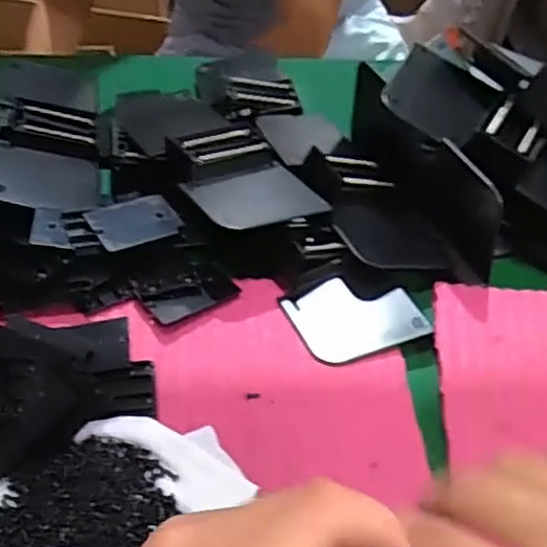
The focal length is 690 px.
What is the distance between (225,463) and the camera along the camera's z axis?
1.120 ft

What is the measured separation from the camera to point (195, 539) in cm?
18.9

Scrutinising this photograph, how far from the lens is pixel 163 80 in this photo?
1.881 feet

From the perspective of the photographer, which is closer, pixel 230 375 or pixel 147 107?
pixel 230 375

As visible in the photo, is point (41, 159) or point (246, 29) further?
point (246, 29)

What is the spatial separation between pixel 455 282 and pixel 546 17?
1728 mm

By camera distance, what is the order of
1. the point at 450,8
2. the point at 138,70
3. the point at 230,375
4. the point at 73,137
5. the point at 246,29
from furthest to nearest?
the point at 450,8 > the point at 246,29 > the point at 138,70 > the point at 73,137 > the point at 230,375

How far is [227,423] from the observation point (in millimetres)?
359

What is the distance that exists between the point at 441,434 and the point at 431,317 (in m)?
0.08

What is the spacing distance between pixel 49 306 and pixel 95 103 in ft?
0.65

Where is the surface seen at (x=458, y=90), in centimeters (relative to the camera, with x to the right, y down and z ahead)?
(11.5, -11.3, 46.0)

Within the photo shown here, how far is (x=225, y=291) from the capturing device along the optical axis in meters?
0.42

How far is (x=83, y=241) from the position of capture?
41.4 centimetres

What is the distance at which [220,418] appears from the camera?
1.182ft

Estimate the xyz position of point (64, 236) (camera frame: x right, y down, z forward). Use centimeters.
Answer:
(-12.5, -2.2, 41.4)

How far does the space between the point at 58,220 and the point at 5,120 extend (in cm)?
10.7

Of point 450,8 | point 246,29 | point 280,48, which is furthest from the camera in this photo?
point 450,8

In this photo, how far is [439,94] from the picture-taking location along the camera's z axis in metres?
0.45

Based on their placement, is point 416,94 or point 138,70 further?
point 138,70

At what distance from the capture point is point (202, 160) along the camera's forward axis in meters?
0.44

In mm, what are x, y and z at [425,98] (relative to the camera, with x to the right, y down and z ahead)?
(92, -105, 448)
